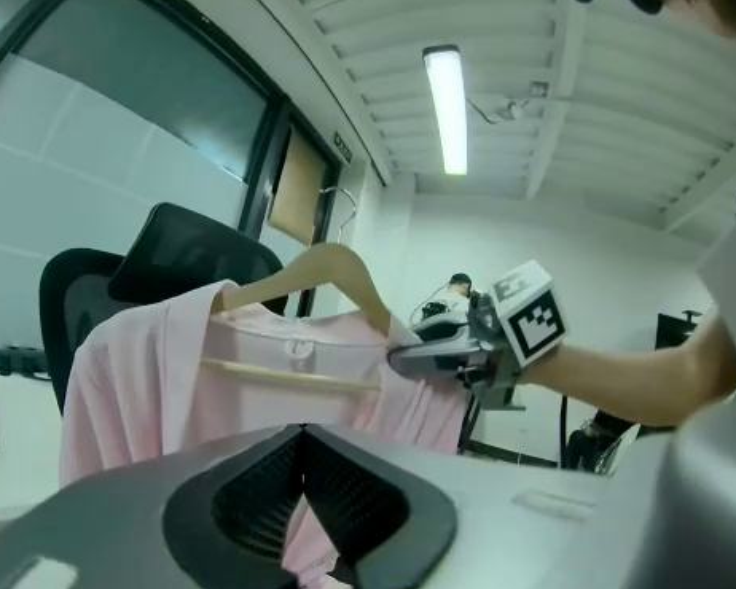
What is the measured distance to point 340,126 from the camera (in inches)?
74.61

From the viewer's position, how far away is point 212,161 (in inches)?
45.15

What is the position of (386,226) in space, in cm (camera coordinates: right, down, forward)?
(21.7, -75.7, 271.2)

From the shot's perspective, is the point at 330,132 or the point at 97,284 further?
the point at 330,132

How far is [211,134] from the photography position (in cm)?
110.7

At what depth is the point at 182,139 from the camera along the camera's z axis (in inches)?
37.08

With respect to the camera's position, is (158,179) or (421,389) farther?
(158,179)

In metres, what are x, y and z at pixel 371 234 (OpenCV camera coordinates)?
(0.052, -0.630, 2.549)

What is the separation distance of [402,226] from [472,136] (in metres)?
1.14

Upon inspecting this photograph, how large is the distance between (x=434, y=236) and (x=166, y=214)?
2679 mm

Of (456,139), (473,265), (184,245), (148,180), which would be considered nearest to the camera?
(184,245)

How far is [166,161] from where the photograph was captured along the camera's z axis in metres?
0.88

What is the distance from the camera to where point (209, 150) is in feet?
3.67

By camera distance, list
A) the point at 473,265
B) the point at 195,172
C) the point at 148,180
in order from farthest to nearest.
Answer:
the point at 473,265, the point at 195,172, the point at 148,180

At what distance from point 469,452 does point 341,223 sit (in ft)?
8.39

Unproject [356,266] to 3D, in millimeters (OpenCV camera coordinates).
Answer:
(-13, -31, 265)

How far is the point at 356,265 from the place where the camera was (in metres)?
0.27

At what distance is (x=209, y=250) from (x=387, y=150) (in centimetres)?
261.5

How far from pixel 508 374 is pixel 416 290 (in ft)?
7.88

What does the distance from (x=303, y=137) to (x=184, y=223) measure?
194.9cm

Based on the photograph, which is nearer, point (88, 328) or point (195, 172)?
point (88, 328)

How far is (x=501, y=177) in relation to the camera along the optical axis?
248.4 centimetres

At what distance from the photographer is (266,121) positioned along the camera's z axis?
58.84 inches
